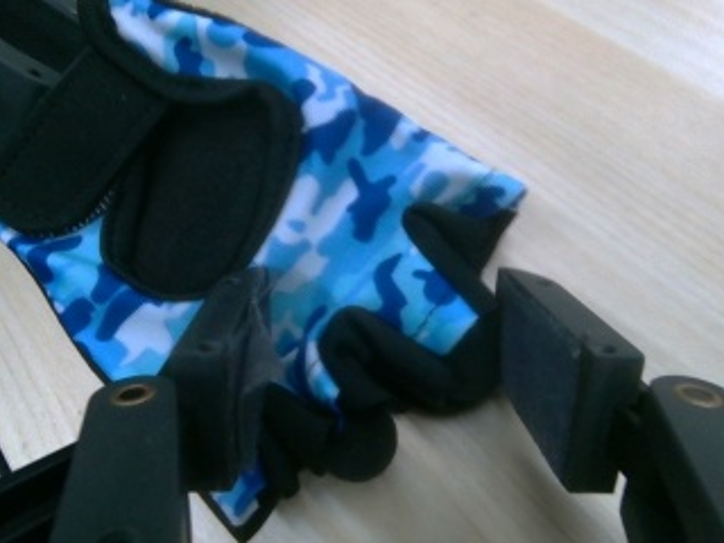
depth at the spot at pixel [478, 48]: 6 in
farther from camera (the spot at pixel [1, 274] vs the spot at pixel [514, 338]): the spot at pixel [1, 274]
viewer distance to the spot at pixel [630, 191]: 5 in
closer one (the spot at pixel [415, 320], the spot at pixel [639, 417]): the spot at pixel [639, 417]
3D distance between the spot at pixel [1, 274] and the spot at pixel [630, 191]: 7 in
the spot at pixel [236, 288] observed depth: 3 in
